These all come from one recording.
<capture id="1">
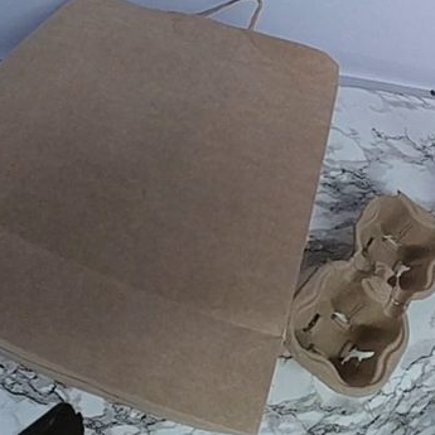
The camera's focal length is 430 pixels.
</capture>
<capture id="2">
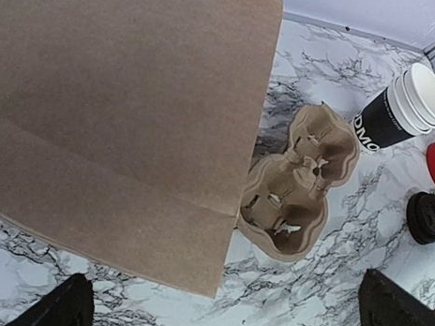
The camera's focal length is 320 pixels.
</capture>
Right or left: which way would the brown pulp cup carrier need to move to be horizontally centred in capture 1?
Left
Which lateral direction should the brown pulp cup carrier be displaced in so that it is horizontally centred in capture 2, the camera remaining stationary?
Left
